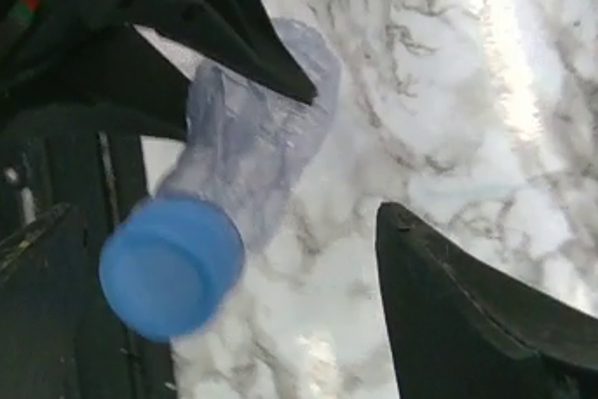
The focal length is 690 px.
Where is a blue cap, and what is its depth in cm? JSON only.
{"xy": [173, 260], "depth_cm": 16.2}
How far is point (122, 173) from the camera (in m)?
0.516
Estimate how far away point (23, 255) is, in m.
0.111
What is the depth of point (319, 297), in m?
0.459
